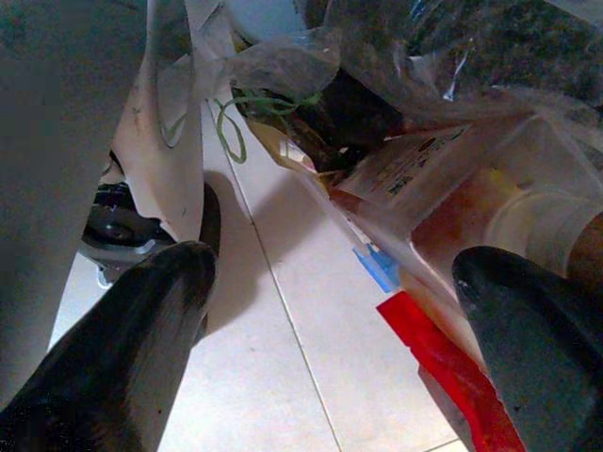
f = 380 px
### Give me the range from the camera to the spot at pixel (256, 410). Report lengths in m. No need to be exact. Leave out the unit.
0.56

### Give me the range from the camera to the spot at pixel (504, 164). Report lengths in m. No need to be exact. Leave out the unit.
0.11

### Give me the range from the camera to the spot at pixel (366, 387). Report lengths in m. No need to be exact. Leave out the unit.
0.56

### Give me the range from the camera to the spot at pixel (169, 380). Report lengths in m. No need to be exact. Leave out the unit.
0.08

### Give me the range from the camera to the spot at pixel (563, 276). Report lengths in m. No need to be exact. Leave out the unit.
0.09

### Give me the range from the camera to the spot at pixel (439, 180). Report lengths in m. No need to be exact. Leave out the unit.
0.13

